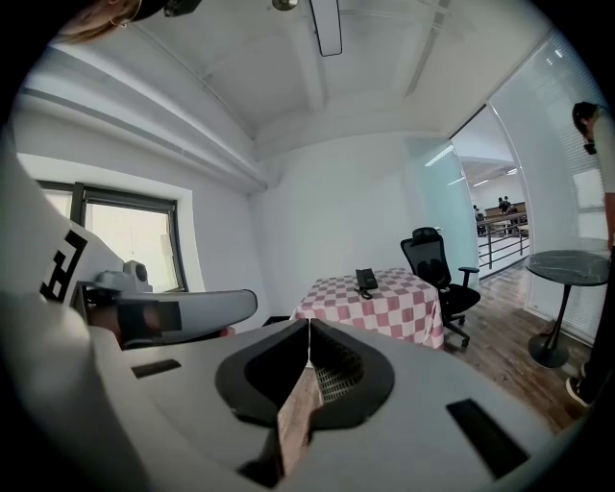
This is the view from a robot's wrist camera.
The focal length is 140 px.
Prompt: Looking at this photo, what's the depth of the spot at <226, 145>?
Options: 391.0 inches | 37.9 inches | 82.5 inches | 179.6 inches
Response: 37.9 inches

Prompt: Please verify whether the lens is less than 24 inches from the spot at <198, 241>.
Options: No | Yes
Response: No

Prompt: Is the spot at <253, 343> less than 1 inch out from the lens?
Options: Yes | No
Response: No

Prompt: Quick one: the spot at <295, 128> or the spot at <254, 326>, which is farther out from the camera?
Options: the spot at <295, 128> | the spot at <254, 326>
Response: the spot at <295, 128>

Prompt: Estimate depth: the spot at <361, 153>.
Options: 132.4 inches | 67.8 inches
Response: 67.8 inches

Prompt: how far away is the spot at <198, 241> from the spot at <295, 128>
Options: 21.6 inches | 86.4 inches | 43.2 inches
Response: 86.4 inches

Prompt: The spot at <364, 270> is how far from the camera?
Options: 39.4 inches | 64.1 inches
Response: 39.4 inches

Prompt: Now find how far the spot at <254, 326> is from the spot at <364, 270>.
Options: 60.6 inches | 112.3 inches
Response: 60.6 inches

